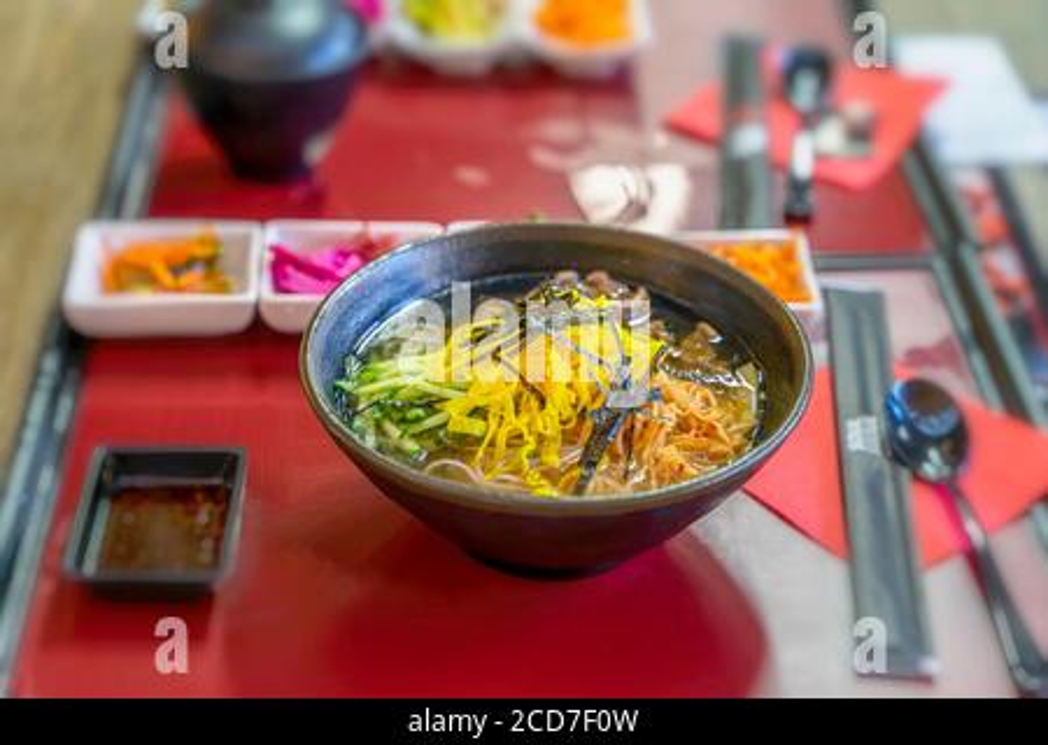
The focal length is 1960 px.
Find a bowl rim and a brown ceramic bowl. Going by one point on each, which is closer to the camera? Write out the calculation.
Bowl rim: pixel (522, 497), depth ~ 70.5 cm
Brown ceramic bowl: pixel (534, 261), depth ~ 84.9 cm
Depths: 70.5 < 84.9
Closer to the camera: bowl rim
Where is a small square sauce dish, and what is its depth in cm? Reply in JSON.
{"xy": [152, 301], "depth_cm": 90.5}
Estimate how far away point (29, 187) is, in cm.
116.9
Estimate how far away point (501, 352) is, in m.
0.796
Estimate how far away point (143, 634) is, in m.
0.773
